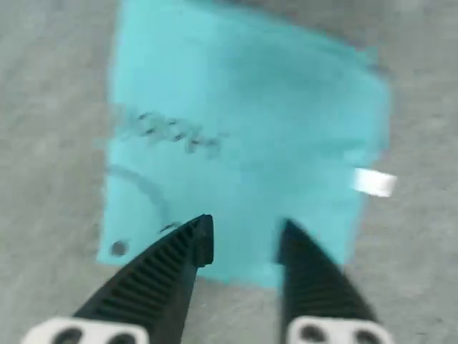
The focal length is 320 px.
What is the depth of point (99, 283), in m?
0.228
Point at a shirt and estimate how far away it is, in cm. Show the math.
Position in the image: (243, 137)
Opposite edges: (111, 135), (380, 152)
Apparent size = √((380 − 111)² + (152 − 135)²) = 270 px
Physical size ≈ 17.4 cm
Depth = focal length × physical size ÷ apparent size = 320 × 17.4 ÷ 270 = 20.6 cm
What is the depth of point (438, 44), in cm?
20.0
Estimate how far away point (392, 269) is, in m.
0.238
